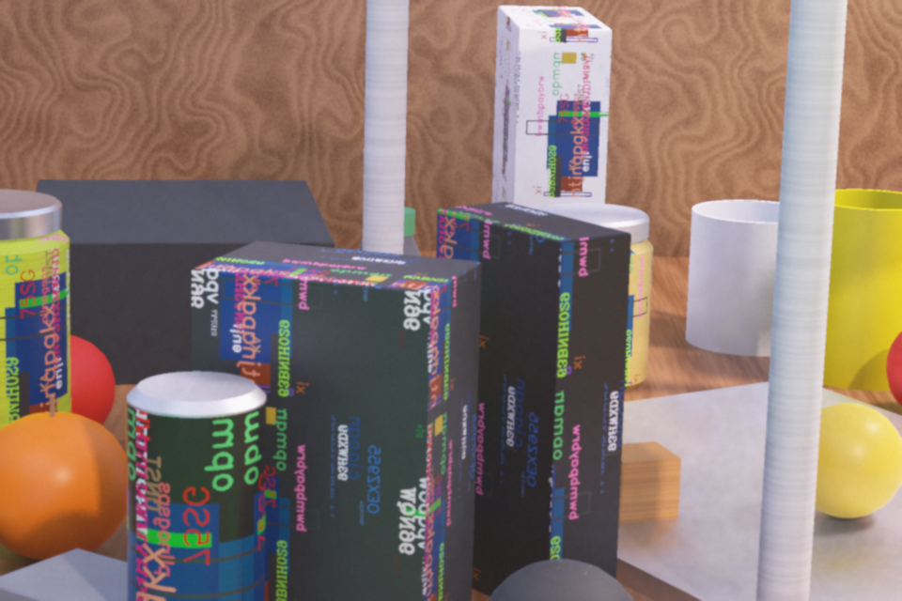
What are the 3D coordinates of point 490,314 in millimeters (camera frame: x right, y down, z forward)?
(18, 6, 1004)

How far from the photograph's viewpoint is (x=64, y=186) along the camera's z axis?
5.061 feet

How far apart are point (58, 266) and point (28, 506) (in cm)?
15.9

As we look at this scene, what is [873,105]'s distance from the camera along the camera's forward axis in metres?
1.782

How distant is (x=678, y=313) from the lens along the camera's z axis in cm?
161.1

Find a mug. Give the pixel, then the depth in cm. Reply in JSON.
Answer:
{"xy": [732, 276], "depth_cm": 148.4}

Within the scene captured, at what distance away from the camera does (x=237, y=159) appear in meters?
1.788

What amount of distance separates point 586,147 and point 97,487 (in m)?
0.551

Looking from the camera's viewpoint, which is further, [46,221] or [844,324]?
[844,324]

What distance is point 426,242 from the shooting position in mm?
1804

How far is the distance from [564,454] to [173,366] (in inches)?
17.83

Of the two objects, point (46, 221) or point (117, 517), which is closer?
point (117, 517)

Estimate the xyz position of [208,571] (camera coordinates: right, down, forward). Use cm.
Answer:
(-9.2, 10.2, 85.0)

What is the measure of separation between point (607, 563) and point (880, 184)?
0.856 m

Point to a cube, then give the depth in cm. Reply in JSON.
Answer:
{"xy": [648, 483], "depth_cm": 110.3}

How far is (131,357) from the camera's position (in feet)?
4.508

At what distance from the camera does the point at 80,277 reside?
135.9cm

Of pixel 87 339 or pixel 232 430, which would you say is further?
pixel 87 339

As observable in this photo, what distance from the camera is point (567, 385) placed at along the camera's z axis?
0.977 metres
